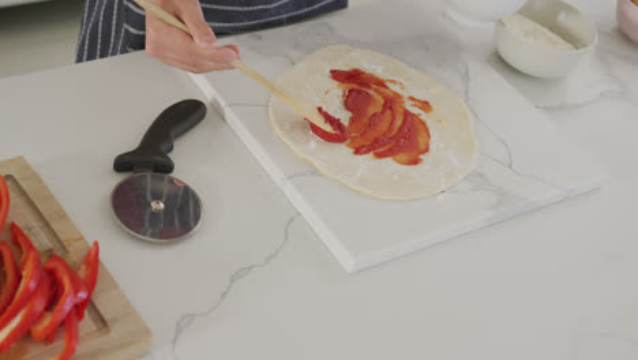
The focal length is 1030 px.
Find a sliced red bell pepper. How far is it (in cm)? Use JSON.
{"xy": [62, 302], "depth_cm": 97.2}
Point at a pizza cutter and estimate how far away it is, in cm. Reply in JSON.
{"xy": [154, 182], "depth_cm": 114.3}
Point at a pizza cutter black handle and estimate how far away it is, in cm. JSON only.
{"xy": [162, 138], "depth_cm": 118.9}
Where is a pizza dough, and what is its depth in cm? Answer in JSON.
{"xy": [370, 168], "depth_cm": 121.1}
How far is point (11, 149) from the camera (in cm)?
117.1
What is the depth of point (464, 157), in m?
1.26
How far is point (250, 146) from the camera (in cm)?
123.8
